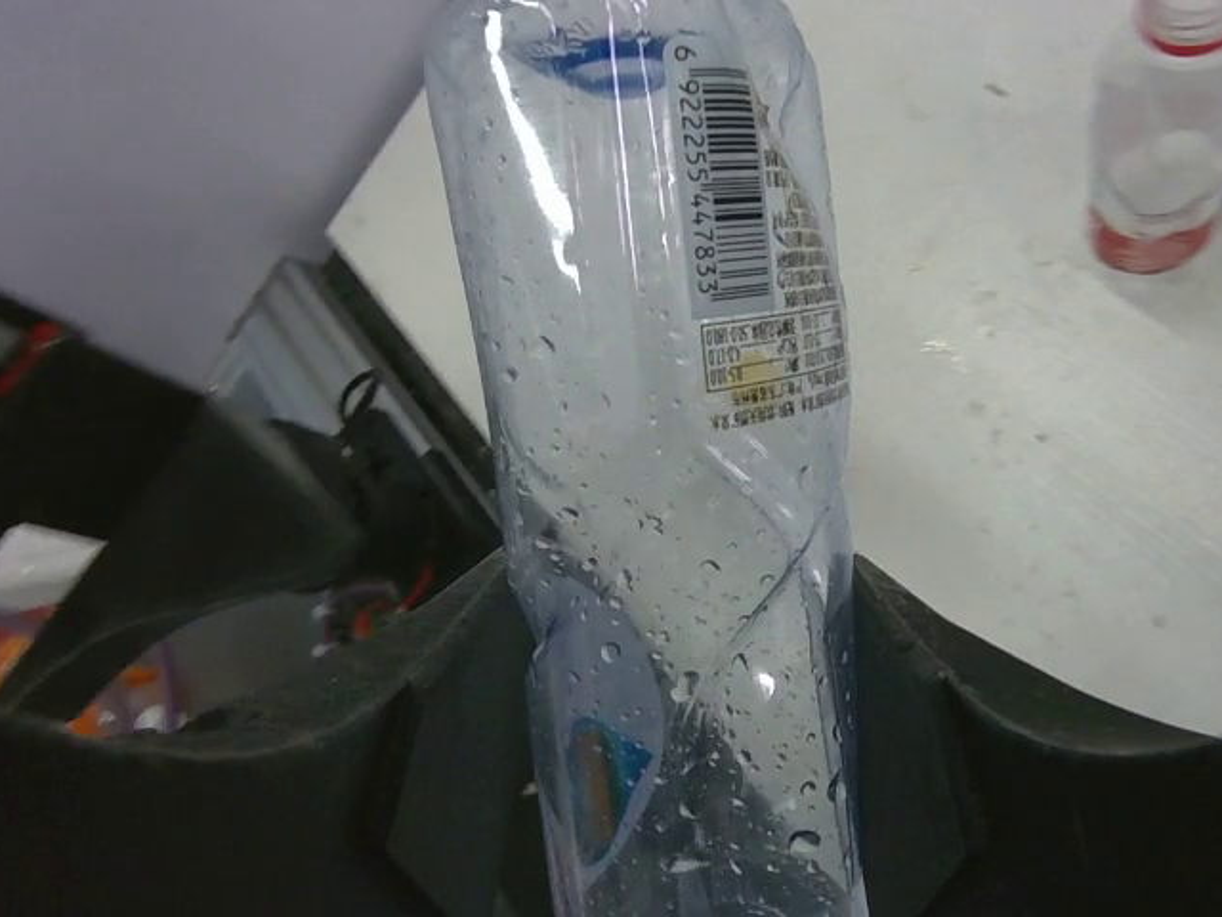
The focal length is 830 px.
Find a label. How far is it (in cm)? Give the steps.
Pixel: (764, 291)
Edge pixels: (734, 67), (781, 417)
Apparent size = √((781 − 734)² + (417 − 67)²) = 353 px
True size ≈ 4.3 cm
Depth = focal length × true size ÷ apparent size = 830 × 4.3 ÷ 353 = 10.1 cm
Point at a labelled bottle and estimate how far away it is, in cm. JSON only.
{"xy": [636, 172], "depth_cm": 9.7}
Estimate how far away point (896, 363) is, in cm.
42.9
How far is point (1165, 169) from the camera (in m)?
0.28
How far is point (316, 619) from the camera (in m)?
0.59
